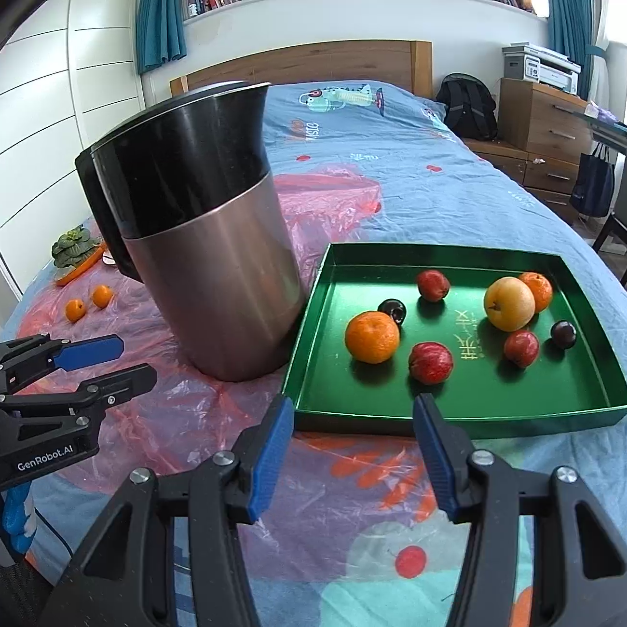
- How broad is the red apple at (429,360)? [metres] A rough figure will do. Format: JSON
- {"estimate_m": 0.04}
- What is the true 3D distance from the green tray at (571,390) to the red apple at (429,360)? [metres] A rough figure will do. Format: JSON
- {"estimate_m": 0.15}
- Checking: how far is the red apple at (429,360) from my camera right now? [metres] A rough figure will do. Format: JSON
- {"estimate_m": 0.22}
